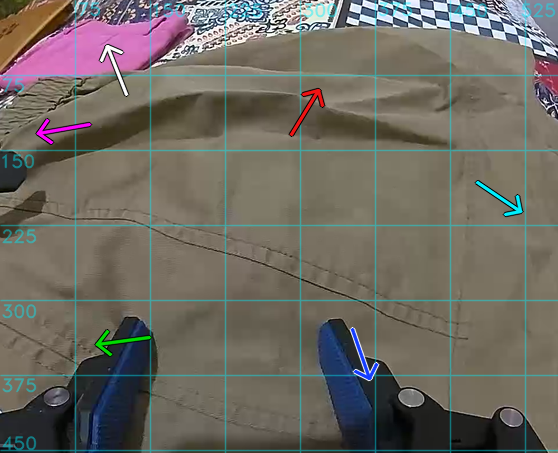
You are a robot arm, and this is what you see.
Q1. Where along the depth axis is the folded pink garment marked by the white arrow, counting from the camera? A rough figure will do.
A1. 35 cm

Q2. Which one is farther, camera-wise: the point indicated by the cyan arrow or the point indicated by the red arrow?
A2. the point indicated by the red arrow

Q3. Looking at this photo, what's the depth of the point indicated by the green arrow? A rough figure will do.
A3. 12 cm

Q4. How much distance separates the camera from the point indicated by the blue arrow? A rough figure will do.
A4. 9 cm

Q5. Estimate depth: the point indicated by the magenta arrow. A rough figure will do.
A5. 17 cm

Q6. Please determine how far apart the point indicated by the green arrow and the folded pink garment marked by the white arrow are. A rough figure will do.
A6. 37 cm

